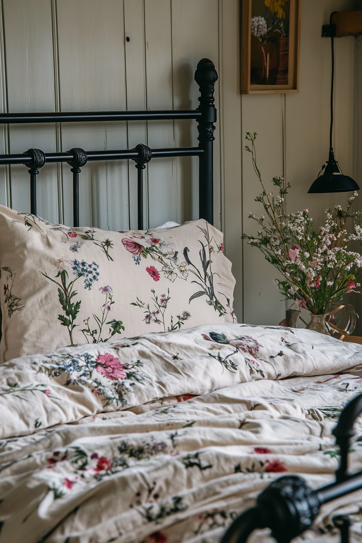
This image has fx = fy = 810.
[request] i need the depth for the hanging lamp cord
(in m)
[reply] ~2.54m
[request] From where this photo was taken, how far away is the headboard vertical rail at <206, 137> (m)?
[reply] ~2.30m
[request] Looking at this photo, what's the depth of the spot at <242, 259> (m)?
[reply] ~2.48m
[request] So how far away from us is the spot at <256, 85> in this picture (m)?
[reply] ~2.42m
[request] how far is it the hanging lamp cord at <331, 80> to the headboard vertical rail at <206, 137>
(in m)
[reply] ~0.52m
